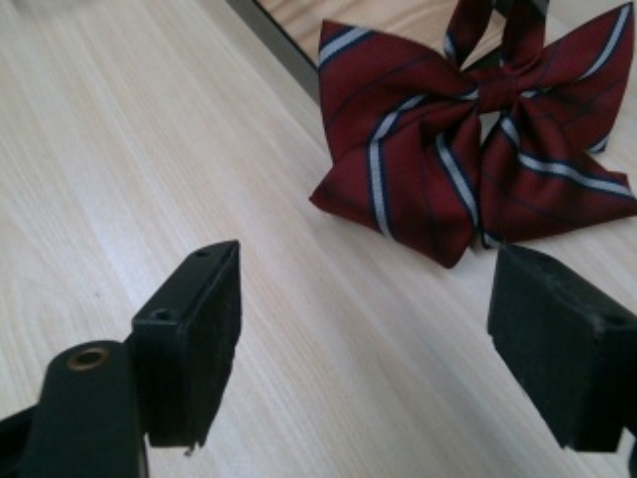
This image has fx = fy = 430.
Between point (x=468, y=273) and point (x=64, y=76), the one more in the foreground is point (x=468, y=273).
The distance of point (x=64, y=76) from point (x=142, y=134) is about 6.3 centimeters.
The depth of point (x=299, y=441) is 17.0 centimeters.
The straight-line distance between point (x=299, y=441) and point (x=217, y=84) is 17.5 centimeters.
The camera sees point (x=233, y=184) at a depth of 20.7 centimeters.
